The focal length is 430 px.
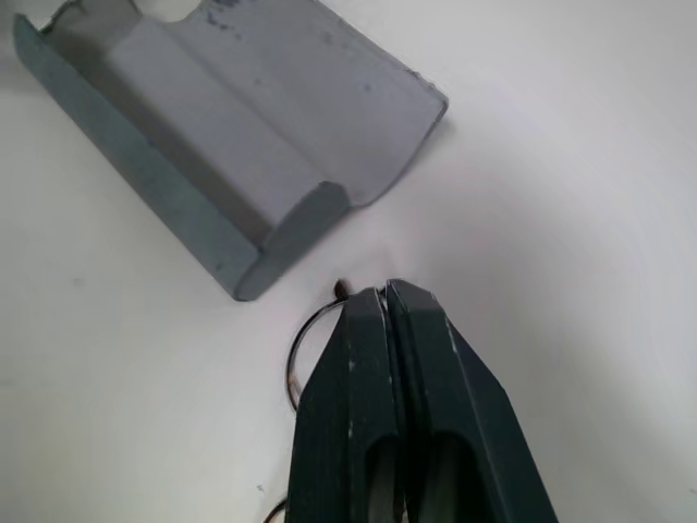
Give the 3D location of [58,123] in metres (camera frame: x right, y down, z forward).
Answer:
(-0.131, -0.063, 0.195)

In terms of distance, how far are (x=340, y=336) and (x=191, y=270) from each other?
0.111 m

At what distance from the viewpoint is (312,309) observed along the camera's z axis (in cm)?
15.9

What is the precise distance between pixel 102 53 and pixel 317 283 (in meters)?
0.159

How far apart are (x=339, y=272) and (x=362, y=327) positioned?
0.092 metres

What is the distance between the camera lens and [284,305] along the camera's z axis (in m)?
0.160

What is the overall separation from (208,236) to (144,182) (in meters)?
0.036

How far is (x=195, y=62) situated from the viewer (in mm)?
210

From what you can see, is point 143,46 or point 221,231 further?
point 143,46

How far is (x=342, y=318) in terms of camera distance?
7.8 centimetres

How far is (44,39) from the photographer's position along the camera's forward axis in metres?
0.180

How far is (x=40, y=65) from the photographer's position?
181 mm

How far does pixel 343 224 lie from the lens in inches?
6.85

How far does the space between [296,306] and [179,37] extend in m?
0.158

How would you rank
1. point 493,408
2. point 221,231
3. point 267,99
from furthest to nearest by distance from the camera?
point 267,99, point 221,231, point 493,408

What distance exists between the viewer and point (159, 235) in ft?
0.569

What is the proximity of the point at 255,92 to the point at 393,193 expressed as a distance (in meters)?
0.084

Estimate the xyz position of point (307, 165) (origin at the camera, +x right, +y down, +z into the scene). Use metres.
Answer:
(-0.015, -0.041, 0.185)

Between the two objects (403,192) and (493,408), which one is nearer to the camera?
(493,408)

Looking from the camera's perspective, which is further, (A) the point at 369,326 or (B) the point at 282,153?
(B) the point at 282,153

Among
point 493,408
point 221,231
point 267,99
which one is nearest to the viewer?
point 493,408

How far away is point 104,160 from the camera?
0.188 metres

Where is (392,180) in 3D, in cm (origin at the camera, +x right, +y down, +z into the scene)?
(2.1, -3.4, 18.3)
